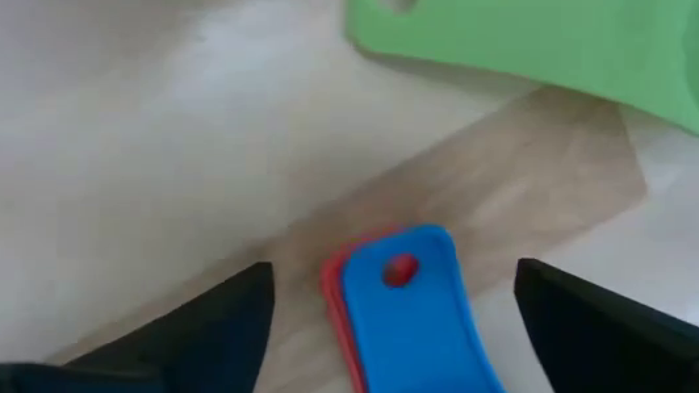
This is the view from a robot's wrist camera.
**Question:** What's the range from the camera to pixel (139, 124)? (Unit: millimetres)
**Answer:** I'd estimate 98 millimeters.

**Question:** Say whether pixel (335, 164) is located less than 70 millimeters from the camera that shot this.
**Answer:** no

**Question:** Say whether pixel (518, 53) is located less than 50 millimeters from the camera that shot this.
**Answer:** no

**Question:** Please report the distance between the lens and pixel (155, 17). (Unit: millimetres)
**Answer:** 95 millimeters, roughly.

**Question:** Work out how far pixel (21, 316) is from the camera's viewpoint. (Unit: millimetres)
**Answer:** Pixel (21, 316) sits about 99 millimeters away.

